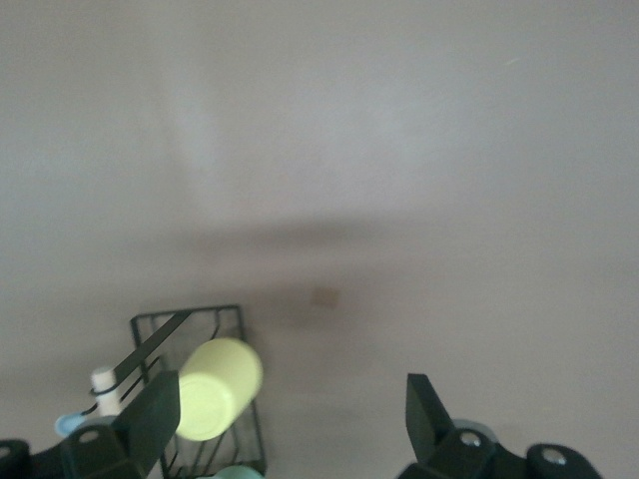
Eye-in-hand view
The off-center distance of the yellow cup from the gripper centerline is 0.072 m left.
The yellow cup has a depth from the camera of 0.321 m.
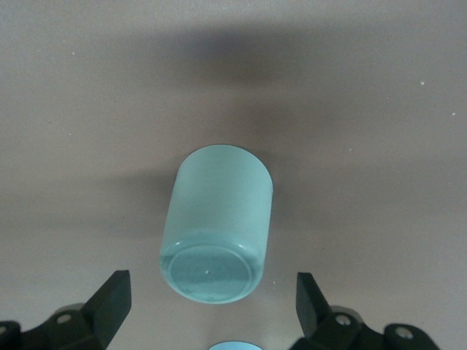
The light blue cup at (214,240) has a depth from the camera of 0.136 m.
